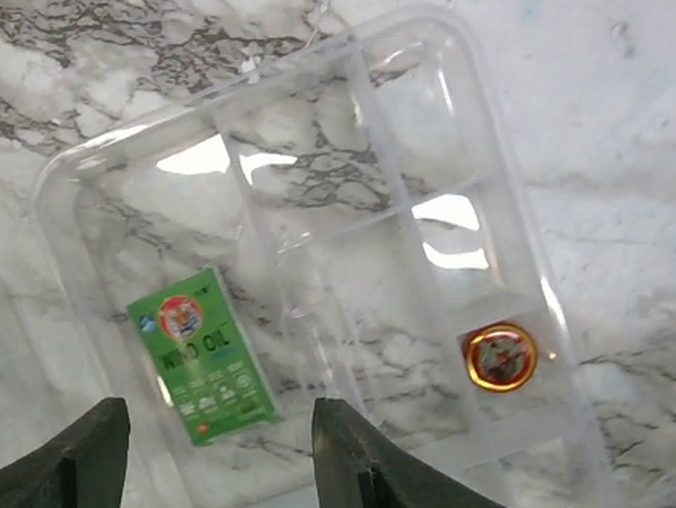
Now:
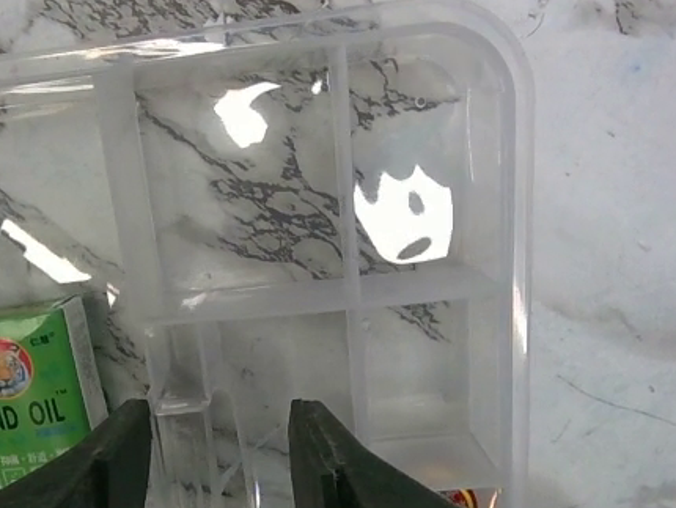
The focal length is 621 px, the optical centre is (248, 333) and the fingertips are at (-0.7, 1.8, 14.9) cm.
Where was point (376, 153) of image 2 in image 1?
[379, 113]
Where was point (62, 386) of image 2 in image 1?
[223, 319]
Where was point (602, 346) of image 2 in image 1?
[571, 201]
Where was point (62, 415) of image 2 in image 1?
[226, 340]
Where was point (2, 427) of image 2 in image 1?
[187, 359]
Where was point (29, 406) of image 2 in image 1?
[203, 339]
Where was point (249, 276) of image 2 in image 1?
[311, 220]
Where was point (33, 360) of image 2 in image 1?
[201, 306]
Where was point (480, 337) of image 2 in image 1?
[488, 214]
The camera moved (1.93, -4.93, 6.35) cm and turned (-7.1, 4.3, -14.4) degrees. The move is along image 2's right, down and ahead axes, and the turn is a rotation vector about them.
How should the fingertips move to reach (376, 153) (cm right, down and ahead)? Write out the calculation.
In image 1: (379, 113)
Lens distortion: small
Corrected for the turn = (379, 113) rotated by (7.1, -4.3, 14.4) degrees = (398, 63)
Disparity in y = 63 - 153 = -90 px
Pixels from centre = 63 - 333 = -270 px
Depth = (focal length · move down - pixels from centre · move ahead) / disparity = (621 · (-4.93) - (-270) · 6.35) / (-90) = (-3061.53 - (-1714.5)) / (-90) = -1347.03 / (-90) = 15.0 cm
Right of the camera = (x - centre x) · depth / focal length = (376 - 248) · 15.0 / 621 = 3.1 cm
Down from the camera = (y - centre y) · depth / focal length = (153 - 333) · 15.0 / 621 = -4.3 cm
From the fingertips = (right, down, depth) - fingertips = (3.1, -4.3, 15.0) - (-0.7, 1.8, 14.9) = (3.8, -6.1, 0.1) cm
Between the fingers? no
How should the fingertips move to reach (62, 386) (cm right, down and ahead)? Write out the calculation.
In image 1: (223, 319)
Lens distortion: small
Corrected for the turn = (223, 319) rotated by (7.1, -4.3, 14.4) degrees = (190, 230)
Disparity in y = 230 - 386 = -156 px
Pixels from centre = 230 - 333 = -103 px
Depth = (focal length · move down - pixels from centre · move ahead) / disparity = (621 · (-4.93) - (-103) · 6.35) / (-156) = (-3061.53 - (-654.05)) / (-156) = -2407.48 / (-156) = 15.4 cm
Right of the camera = (x - centre x) · depth / focal length = (62 - 248) · 15.4 / 621 = -4.6 cm
Down from the camera = (y - centre y) · depth / focal length = (386 - 333) · 15.4 / 621 = 1.3 cm
From the fingertips = (right, down, depth) - fingertips = (-4.6, 1.3, 15.4) - (-0.7, 1.8, 14.9) = (-3.9, -0.5, 0.5) cm
Between the fingers? maybe
